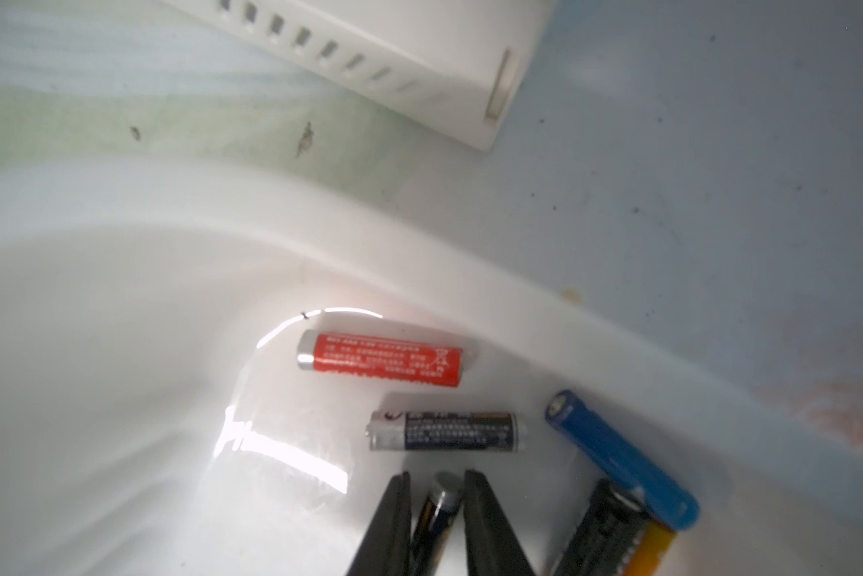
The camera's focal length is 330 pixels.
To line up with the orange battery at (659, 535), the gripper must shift right.
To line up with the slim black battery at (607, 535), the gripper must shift right.
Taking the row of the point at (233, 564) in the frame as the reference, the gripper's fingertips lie above it.
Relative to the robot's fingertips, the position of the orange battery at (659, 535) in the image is lower.
